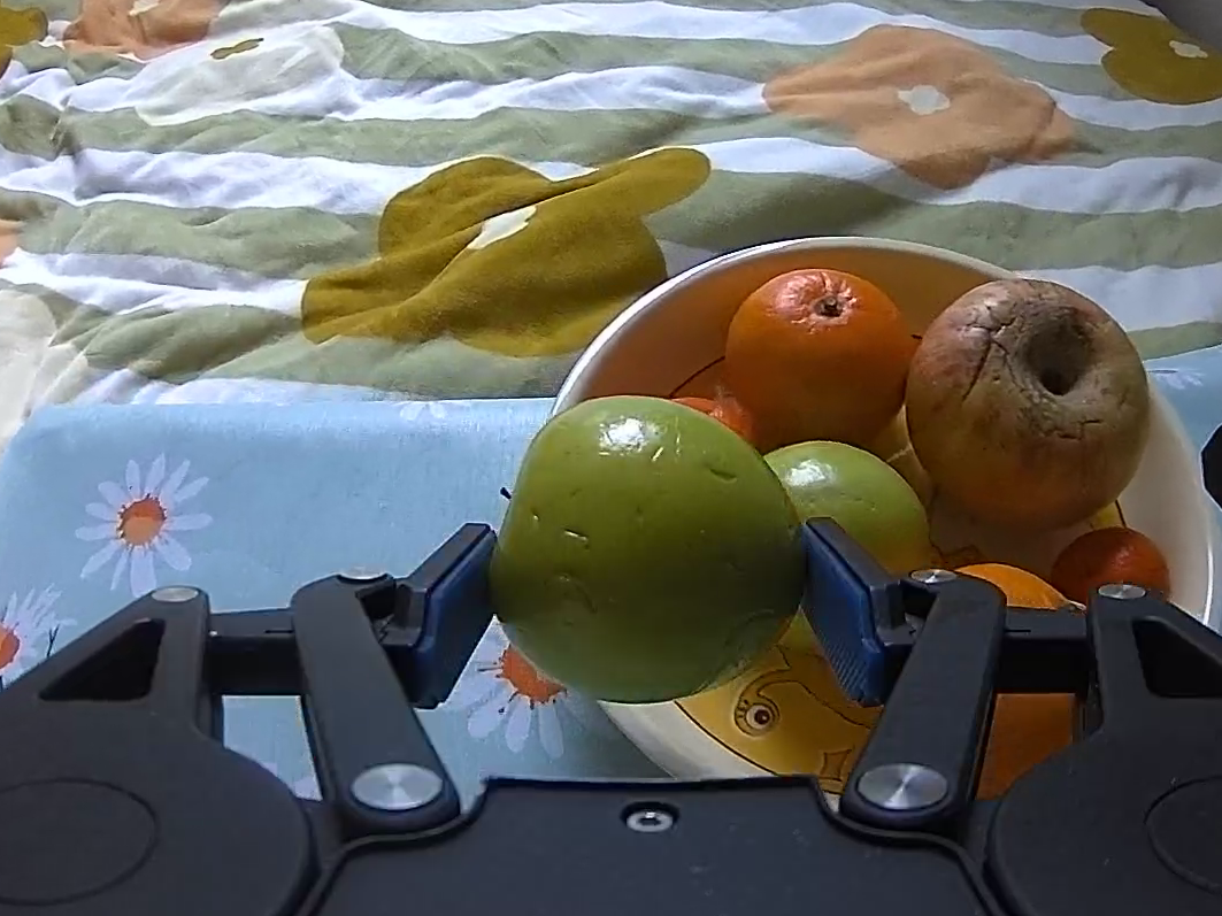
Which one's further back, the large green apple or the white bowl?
The white bowl
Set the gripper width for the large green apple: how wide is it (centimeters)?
4.8 cm
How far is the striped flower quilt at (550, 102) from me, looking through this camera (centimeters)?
73.9 cm
